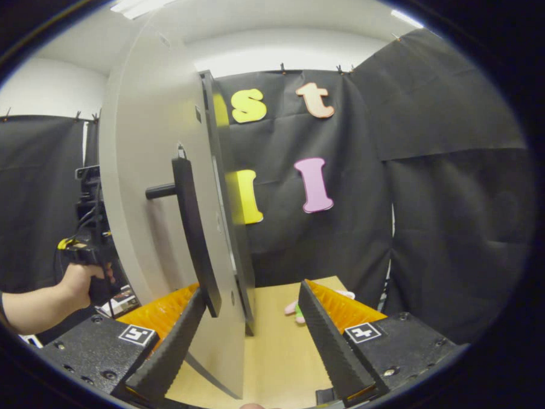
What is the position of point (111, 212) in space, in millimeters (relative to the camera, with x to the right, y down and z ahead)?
(-99, 5, 90)

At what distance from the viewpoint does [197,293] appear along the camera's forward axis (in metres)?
0.121

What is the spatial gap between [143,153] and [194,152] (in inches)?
6.60

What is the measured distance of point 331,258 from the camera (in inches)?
39.02

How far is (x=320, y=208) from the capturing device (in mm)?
969

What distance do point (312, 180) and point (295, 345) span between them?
81.2 centimetres

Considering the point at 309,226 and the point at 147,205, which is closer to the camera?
the point at 147,205

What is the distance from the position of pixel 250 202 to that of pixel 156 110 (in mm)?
841

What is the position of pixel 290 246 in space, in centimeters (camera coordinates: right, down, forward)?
(9.5, 24.5, 99.3)

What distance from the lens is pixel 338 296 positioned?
115 mm

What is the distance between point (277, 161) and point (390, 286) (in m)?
1.106

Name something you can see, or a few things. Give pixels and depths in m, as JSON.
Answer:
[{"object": "dark bar handle", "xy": [193, 236], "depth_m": 0.118}, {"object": "wooden table", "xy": [276, 351], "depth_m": 0.395}]

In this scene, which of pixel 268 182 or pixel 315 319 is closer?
pixel 315 319

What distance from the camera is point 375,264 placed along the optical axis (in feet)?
3.233

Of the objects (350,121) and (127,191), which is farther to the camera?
(350,121)

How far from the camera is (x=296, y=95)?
930 millimetres

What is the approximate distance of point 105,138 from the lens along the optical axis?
8.4 centimetres

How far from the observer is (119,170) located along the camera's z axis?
0.092 metres
